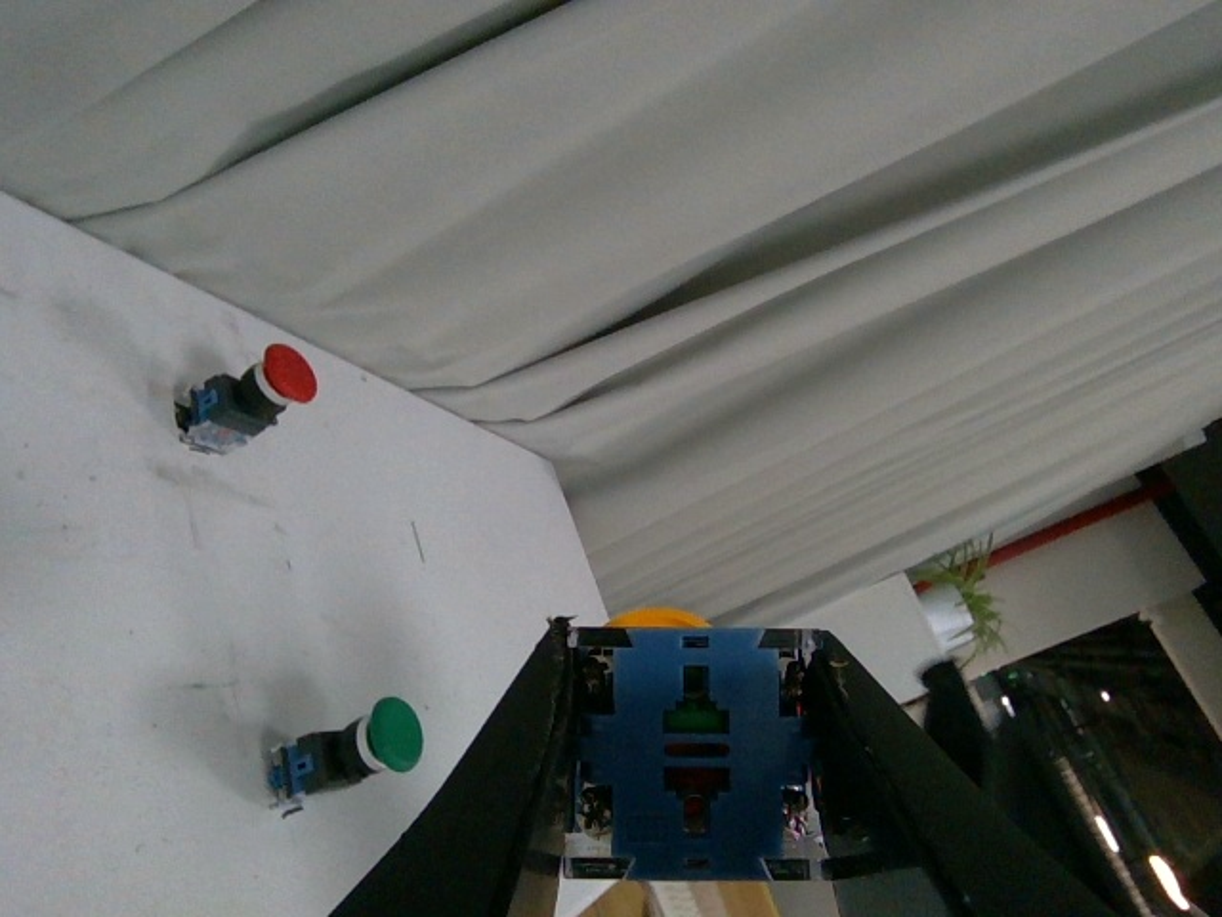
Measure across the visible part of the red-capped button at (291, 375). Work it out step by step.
Physical size ≈ 3.7 cm
Endpoints: (265, 349), (312, 396)
Apparent size = sqrt((312 - 265)^2 + (396 - 349)^2) = 66 px
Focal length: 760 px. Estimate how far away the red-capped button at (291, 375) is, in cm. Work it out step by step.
Depth = focal length * physical size / apparent size = 760 * 3.7 / 66 = 42.6 cm
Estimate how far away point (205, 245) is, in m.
0.468
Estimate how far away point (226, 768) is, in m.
0.368
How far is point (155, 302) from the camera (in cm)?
47.1
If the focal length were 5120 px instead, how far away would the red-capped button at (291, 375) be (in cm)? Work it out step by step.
Depth = focal length * physical size / apparent size = 5120 * 3.7 / 66 = 287.0 cm
